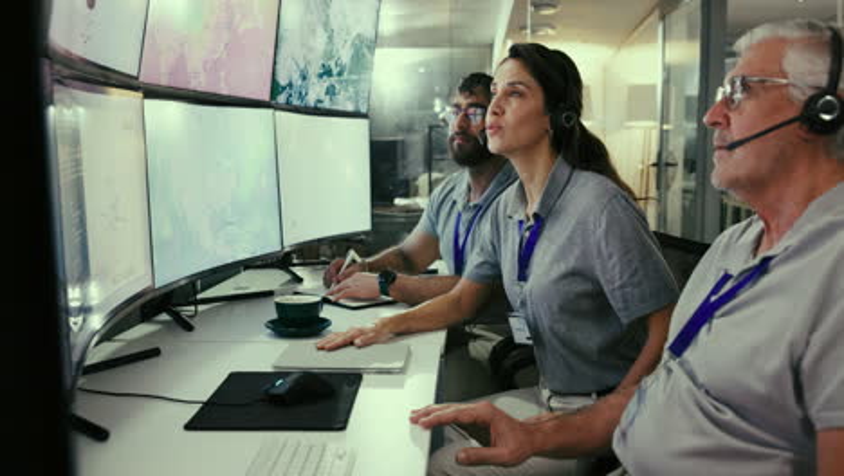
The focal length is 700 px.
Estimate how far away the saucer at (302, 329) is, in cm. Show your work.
Endpoints: (265, 326), (331, 325)
True span ≈ 15.0 cm
Apparent span = √((331 − 265)² + (326 − 325)²) = 66 px
Distance from the camera = focal length × true span / apparent span = 700 × 15.0 / 66 = 159.1 cm
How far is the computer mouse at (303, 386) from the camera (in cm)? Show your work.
Endpoints: (264, 395), (332, 384)
True span ≈ 11.4 cm
Apparent span = √((332 − 264)² + (395 − 384)²) = 69 px
Distance from the camera = focal length × true span / apparent span = 700 × 11.4 / 69 = 115.7 cm
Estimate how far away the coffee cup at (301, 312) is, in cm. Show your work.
Endpoints: (275, 310), (321, 310)
True span ≈ 10.6 cm
Apparent span = 321 − 275 = 46 px
Distance from the camera = focal length × true span / apparent span = 700 × 10.6 / 46 = 161.3 cm
